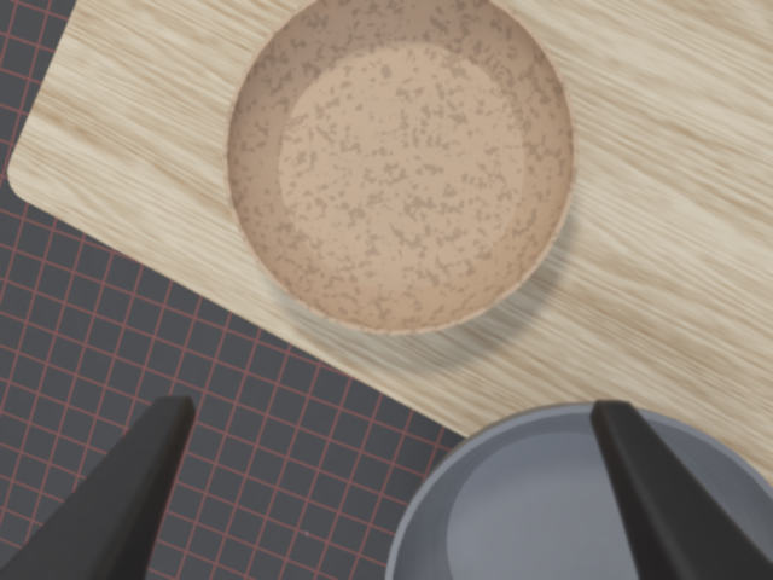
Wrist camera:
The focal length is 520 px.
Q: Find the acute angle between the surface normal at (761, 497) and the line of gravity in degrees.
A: 79°
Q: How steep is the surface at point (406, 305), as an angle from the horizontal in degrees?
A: 52°
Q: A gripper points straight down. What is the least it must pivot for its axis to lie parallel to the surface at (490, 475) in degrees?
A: 90°
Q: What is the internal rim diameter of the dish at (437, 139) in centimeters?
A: 11 cm
